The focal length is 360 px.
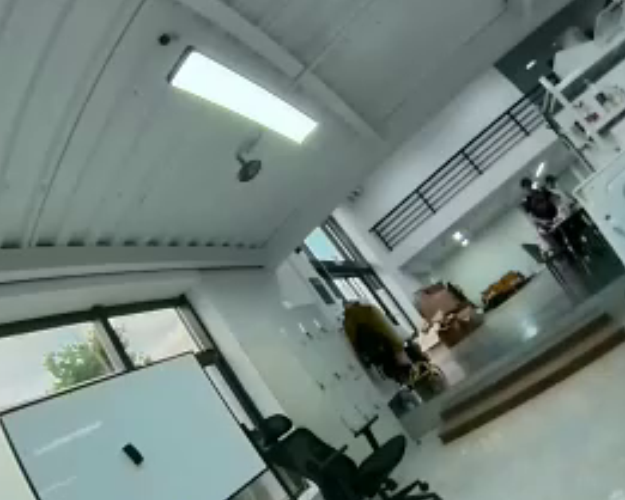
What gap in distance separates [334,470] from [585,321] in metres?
2.249

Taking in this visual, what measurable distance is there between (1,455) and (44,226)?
1.609m

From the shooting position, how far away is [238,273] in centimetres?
389.1

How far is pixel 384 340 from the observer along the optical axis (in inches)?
153.61

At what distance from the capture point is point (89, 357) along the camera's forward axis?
2684 millimetres

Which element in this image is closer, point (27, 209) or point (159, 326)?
point (27, 209)

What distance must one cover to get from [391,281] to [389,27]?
2.867 meters

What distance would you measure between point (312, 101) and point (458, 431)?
2.861 metres

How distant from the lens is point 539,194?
4028mm

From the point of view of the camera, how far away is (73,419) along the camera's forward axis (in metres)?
1.461

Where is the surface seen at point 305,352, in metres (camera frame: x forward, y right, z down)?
(2.960, -0.060, 0.855)

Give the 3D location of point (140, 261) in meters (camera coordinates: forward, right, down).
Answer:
(2.963, -1.460, 0.053)

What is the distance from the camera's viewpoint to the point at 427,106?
11.805 ft

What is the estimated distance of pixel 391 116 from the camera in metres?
3.721

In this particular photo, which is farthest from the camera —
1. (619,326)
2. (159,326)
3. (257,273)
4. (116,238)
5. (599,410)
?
(257,273)

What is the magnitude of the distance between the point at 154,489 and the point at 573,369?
288.5cm

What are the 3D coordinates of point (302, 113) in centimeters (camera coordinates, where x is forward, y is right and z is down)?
(243.9, -6.1, -90.0)

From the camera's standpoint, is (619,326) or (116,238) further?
(116,238)

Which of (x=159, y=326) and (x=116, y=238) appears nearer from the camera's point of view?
(x=116, y=238)

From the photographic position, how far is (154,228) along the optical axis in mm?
3028

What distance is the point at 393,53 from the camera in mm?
2978

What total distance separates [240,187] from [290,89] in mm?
1063

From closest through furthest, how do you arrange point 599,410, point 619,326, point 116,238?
1. point 599,410
2. point 619,326
3. point 116,238
